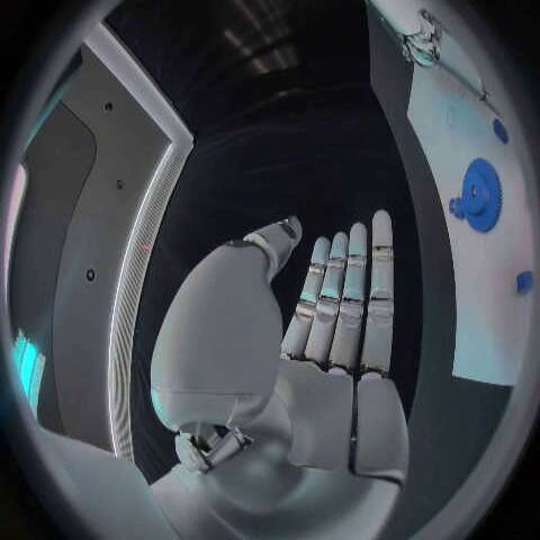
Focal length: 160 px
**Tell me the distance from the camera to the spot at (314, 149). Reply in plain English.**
Around 76.2 cm.

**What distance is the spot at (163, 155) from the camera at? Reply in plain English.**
Maybe 114.8 cm.

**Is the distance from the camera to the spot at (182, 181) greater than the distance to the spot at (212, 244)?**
Yes

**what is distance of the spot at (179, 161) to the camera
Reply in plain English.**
127.2 cm or so.

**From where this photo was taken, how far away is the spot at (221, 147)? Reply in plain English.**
Roughly 113.5 cm.

